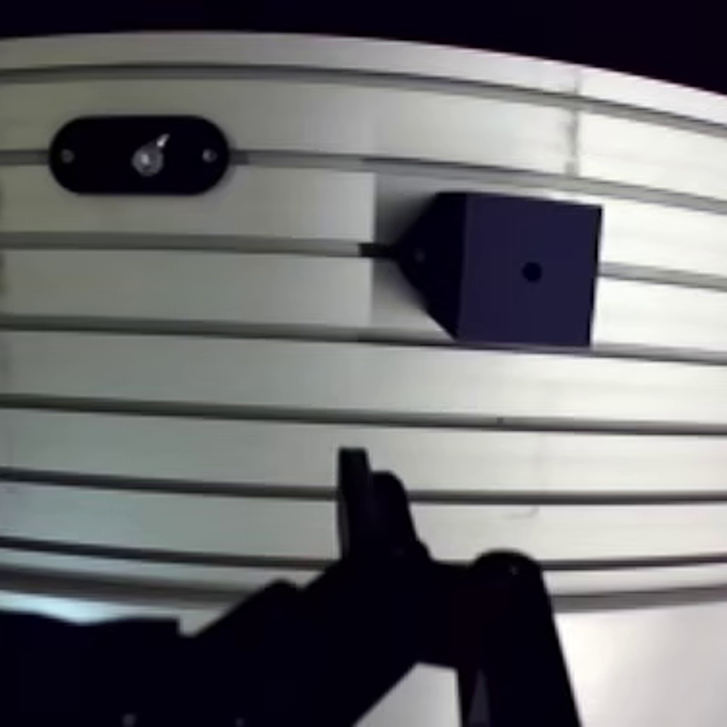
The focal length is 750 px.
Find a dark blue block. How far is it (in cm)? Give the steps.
Location: (495, 254)
Edge pixels: (489, 344), (501, 195)
Apparent size = √((501 - 489)² + (344 - 195)²) = 149 px
Actual size ≈ 7.4 cm
Depth = focal length · actual size / apparent size = 750 · 7.4 / 149 = 37.2 cm
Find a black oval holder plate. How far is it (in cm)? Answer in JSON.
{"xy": [99, 142], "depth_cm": 39.5}
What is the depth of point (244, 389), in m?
0.442
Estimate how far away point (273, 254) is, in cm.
42.3
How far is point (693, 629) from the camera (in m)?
0.480
